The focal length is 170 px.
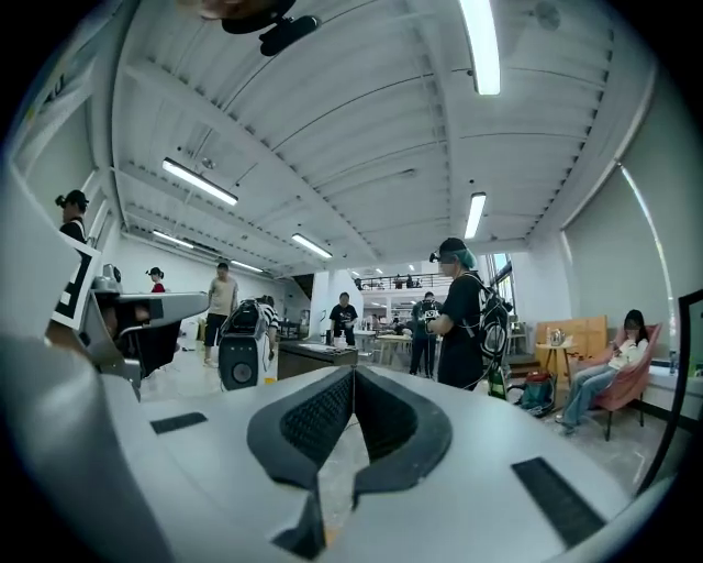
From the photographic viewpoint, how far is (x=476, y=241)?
3.288 meters

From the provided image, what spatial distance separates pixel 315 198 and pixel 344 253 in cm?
229.6

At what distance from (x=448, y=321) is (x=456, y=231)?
2952 mm

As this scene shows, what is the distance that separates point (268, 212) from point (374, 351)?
13.123 feet

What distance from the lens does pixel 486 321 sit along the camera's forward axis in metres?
0.780

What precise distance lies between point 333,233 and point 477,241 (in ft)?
10.941

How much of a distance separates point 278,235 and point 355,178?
97.38 inches

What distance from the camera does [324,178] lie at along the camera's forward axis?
2.050 meters

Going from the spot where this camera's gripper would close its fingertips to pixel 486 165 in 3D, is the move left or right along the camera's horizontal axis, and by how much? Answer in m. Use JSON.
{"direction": "right", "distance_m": 1.661}

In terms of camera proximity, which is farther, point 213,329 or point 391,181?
point 213,329

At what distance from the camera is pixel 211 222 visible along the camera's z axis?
117.88 inches

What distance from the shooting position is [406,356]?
380.4 cm

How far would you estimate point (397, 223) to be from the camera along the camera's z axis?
9.971ft

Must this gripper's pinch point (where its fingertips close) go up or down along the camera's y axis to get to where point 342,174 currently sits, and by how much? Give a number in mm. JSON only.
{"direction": "up", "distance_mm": 1500}

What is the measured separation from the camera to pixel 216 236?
3.675 meters

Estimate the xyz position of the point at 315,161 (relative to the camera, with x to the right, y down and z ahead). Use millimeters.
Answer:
(-467, -1518, 1760)

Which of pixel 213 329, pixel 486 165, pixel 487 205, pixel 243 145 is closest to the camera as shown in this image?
pixel 243 145

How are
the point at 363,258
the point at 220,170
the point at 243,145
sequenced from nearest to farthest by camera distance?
the point at 243,145
the point at 220,170
the point at 363,258

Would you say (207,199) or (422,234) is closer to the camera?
(207,199)

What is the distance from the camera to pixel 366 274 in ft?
17.279

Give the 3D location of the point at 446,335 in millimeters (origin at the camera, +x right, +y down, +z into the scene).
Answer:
(582, 328, 938)

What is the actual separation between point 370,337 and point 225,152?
4547mm

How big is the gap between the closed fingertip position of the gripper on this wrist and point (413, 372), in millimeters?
3389

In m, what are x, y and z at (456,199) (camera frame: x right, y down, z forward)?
(1.582, -1.294, 2.160)

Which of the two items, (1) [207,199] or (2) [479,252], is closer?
(1) [207,199]

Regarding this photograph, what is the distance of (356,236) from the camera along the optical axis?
11.522 feet

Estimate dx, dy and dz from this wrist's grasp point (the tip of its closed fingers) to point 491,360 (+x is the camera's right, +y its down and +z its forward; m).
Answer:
(0.789, 0.381, 0.626)
